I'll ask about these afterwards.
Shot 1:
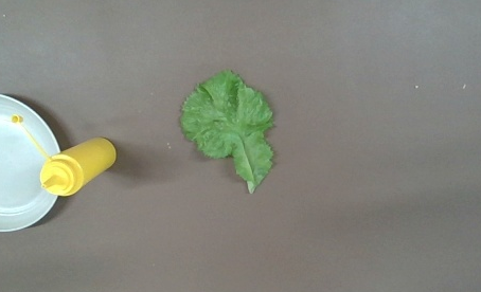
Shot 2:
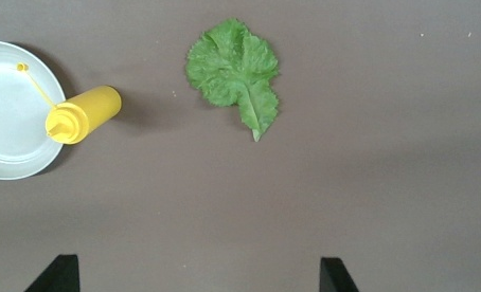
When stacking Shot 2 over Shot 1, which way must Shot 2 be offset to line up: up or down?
down
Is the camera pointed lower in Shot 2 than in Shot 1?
yes
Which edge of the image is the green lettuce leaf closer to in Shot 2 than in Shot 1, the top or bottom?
top
